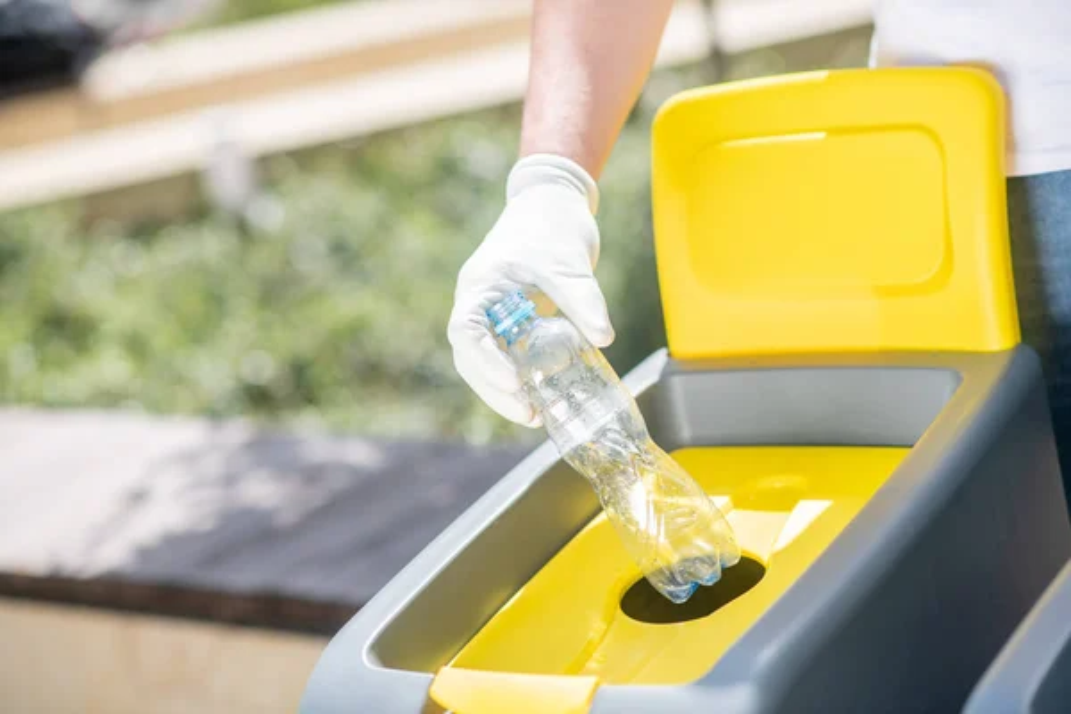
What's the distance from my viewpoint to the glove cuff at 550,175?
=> 146 centimetres
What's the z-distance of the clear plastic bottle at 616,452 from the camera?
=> 144 centimetres
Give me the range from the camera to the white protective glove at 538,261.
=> 139 centimetres
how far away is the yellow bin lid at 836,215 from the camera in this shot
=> 147 centimetres
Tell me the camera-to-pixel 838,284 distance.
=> 148 centimetres
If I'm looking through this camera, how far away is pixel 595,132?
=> 149 centimetres
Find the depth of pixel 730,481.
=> 145 centimetres
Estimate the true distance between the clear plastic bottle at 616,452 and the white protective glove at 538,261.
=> 15 centimetres
